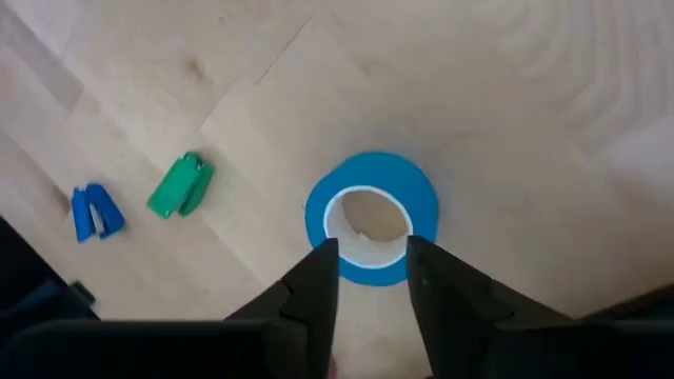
Query: How far does the arm still need to advance before the fingertips are even with the blue tape near (380, 172) (cm)? Format: JSON
Result: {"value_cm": 5.5}
Query: My fingers vs the blue tape near (380, 172): how far apart, left to right (cm)? Format: JSON Use signs: + is left.
Result: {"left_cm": -0.9}
